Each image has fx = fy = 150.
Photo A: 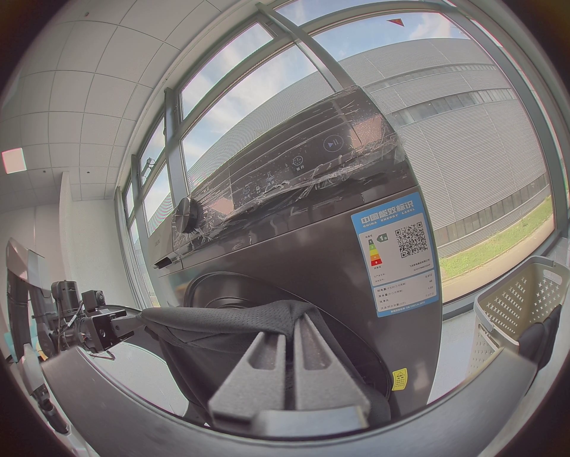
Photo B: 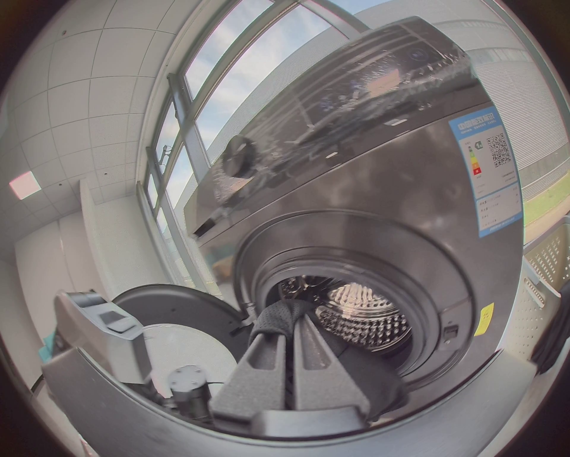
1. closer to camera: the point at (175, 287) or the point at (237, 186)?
point at (237, 186)
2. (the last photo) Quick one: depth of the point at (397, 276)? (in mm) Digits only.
150
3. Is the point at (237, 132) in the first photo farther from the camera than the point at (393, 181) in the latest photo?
Yes
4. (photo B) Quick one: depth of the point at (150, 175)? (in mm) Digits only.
2585
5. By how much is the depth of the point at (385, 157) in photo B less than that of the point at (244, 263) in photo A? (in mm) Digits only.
79
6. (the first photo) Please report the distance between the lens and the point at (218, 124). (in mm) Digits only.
1146
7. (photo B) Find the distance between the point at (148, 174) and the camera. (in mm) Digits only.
2660
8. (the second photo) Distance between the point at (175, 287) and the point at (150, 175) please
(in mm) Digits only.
3742
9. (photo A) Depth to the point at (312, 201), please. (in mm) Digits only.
148
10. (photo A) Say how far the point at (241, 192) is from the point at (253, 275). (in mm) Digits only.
106
